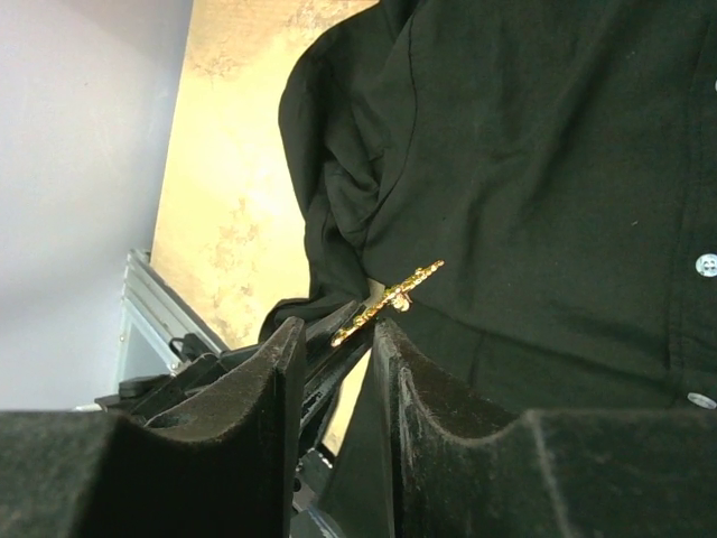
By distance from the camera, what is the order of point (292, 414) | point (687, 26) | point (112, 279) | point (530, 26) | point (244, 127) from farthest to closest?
point (112, 279)
point (244, 127)
point (530, 26)
point (687, 26)
point (292, 414)

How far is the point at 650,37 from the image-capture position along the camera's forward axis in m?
0.262

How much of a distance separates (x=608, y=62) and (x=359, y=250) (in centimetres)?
20.5

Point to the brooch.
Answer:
(389, 298)

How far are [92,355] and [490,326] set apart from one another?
0.670m

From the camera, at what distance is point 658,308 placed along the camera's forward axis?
0.870 ft

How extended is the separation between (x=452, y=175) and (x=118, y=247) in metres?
0.543

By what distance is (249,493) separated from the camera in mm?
64

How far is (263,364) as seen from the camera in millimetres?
103

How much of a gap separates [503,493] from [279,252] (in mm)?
457

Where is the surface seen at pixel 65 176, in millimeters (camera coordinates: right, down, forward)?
(-369, -116, 599)

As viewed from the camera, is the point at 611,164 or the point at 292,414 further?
the point at 611,164

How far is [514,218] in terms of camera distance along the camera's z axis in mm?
309

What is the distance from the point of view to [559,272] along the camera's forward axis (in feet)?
0.979

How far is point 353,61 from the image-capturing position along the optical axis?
39.8 centimetres

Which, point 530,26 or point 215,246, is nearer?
point 530,26

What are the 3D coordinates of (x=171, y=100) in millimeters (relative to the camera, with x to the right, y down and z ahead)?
(-250, -226, 645)

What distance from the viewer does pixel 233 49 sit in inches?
20.51
